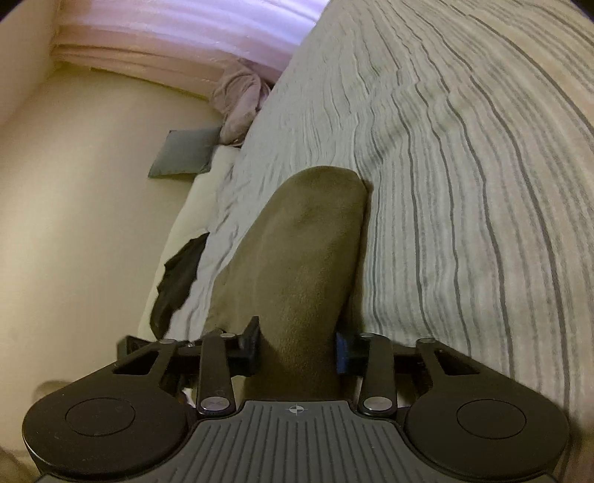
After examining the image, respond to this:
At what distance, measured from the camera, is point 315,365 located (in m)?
0.12

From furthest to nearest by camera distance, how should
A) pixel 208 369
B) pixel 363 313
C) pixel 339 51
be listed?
pixel 339 51 → pixel 363 313 → pixel 208 369

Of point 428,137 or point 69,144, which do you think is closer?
point 428,137

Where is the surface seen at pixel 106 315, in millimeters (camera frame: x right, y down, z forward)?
(-987, 311, 1185)

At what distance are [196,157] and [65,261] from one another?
101.3cm

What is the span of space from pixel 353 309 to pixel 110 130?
2.08 m

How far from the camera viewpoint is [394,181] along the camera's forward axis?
16.8cm

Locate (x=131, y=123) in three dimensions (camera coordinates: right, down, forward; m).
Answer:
(-1.170, -0.965, 1.573)

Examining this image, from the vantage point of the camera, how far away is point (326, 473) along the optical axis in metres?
0.04

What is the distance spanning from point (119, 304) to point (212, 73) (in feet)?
5.60

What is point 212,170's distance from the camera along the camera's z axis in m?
1.51

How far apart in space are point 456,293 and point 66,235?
1765 millimetres

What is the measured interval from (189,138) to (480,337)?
185.8 cm

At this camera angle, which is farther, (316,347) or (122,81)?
(122,81)

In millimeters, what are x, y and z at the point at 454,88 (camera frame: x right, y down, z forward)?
(104, -109, 132)

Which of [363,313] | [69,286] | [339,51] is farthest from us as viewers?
[69,286]

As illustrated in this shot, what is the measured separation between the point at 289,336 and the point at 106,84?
249.4cm

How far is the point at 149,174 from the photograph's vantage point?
152.8 cm

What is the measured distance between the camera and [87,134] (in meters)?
1.37

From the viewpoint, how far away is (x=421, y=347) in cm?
8.2

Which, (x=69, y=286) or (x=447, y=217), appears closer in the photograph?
(x=447, y=217)

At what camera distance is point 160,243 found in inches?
56.86

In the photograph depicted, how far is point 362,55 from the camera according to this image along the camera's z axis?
0.32 metres
